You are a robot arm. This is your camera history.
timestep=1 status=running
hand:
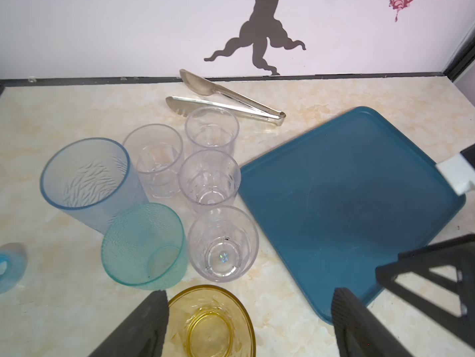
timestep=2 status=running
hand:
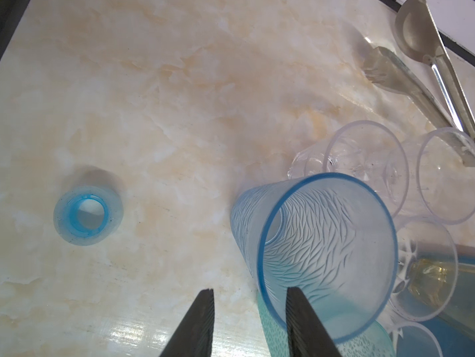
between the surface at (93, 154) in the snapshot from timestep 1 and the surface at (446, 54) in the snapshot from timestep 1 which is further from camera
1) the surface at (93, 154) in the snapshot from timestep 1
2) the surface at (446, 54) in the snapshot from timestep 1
2

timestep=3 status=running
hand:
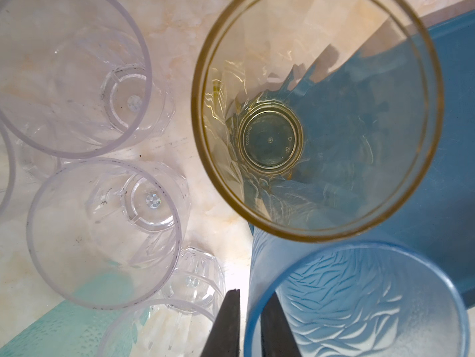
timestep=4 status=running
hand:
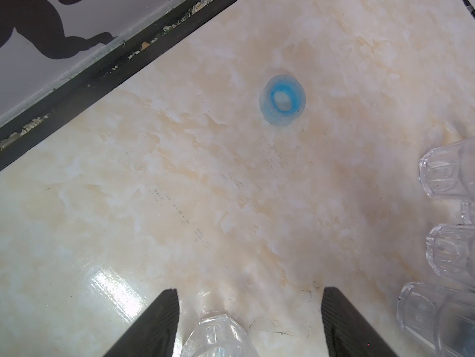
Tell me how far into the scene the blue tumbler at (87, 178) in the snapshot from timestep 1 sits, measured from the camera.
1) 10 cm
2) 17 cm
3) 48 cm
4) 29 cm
4

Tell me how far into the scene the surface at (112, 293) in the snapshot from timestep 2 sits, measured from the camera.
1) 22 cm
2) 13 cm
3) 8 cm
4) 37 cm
1

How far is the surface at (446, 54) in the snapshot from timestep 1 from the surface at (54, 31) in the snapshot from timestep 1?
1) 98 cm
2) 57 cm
1

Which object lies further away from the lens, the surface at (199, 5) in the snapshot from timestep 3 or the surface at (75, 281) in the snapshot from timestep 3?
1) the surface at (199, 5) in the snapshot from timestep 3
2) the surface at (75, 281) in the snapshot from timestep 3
1

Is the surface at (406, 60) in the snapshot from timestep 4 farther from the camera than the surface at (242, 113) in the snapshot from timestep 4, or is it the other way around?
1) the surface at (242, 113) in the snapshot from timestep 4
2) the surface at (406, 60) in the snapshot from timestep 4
2

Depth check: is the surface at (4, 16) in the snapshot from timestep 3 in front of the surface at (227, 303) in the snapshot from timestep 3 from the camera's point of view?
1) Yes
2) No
2

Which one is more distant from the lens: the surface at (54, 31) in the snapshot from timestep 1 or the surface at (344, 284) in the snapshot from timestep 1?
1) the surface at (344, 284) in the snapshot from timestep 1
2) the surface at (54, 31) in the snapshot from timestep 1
2

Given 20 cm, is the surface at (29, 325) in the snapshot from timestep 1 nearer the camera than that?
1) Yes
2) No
2

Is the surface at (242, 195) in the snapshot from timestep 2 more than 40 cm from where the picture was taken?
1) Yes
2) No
2

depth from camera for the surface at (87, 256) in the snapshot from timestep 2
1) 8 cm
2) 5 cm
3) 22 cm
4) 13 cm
3

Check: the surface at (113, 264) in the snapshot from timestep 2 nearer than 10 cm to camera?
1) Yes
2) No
2

